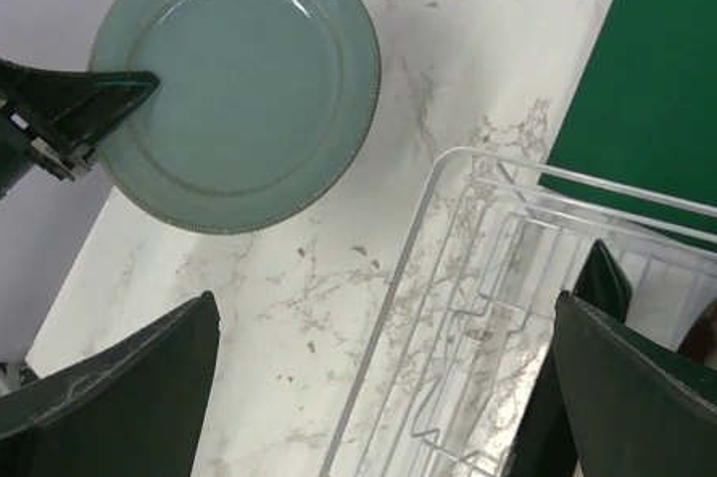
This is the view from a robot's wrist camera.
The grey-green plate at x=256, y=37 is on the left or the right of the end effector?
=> left
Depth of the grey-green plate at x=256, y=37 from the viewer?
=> approximately 45.6 centimetres
